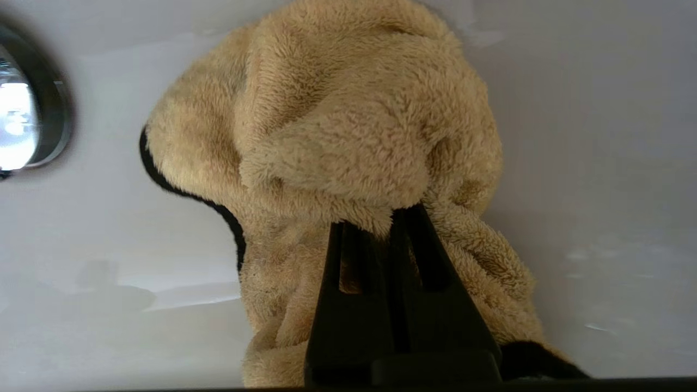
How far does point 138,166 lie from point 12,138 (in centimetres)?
4.7

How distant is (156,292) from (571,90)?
0.224m

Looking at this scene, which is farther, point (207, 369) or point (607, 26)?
point (207, 369)

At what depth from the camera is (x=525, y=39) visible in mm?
140

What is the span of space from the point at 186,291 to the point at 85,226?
6.0cm

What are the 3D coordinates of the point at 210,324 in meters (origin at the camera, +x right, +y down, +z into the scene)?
(-0.077, 0.070, 0.193)

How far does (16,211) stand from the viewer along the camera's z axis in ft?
0.569

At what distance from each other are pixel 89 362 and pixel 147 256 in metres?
0.086

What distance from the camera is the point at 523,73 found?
5.65 inches

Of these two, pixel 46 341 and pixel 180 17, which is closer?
pixel 180 17

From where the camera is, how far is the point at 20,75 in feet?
0.451

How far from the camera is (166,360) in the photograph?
20.3 centimetres

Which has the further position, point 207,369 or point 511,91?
point 207,369

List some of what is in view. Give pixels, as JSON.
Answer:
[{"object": "towel", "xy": [337, 126]}]

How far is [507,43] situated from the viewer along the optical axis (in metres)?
0.141

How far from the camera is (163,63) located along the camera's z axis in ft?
0.488

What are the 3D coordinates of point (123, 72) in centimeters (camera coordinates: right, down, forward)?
(-9.8, -5.4, 14.9)

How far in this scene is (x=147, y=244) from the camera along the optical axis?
0.590 ft
